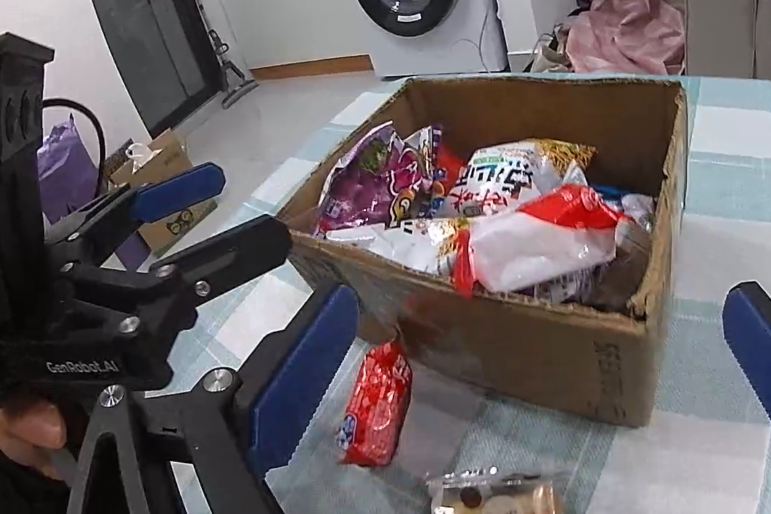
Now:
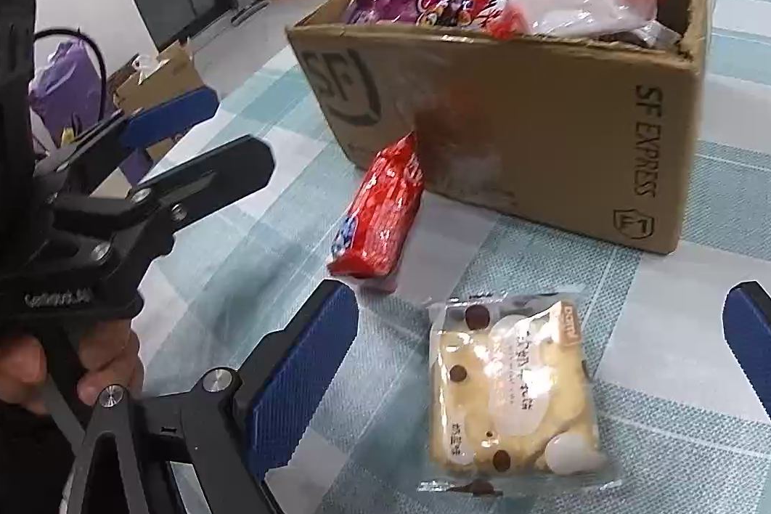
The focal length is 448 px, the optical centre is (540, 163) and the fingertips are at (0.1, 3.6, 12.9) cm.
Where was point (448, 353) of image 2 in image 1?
out of view
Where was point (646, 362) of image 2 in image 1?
out of view
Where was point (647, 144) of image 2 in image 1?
[610, 373]
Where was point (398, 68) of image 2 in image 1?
[375, 288]
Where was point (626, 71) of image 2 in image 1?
[583, 330]
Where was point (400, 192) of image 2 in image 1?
[391, 391]
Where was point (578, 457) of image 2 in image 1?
out of view
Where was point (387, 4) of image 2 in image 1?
[359, 191]
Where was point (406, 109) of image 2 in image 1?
[388, 313]
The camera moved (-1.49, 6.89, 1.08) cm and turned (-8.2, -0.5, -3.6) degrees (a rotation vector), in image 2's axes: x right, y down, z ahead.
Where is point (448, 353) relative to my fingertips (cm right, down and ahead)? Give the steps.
Same point in image 1: out of view, so can't triangulate
Depth ≈ 17.5 cm
Right of the camera ≈ -3.9 cm
Down from the camera ≈ 8.1 cm
From the fingertips = (right, down, depth) - fingertips = (-3.9, 8.1, 17.5) - (0.1, 3.6, 12.9) = (-4.0, 4.5, 4.6) cm
Would closing now pinch that exact spot? no
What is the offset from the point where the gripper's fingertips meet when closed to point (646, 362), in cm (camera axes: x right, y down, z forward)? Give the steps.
Same point in image 1: out of view, so can't triangulate
Depth ≈ 17.7 cm
Right of the camera ≈ 4.6 cm
Down from the camera ≈ 8.6 cm
From the fingertips = (right, down, depth) - fingertips = (4.6, 8.6, 17.7) - (0.1, 3.6, 12.9) = (4.5, 5.0, 4.8) cm
Would closing now pinch that exact spot? no
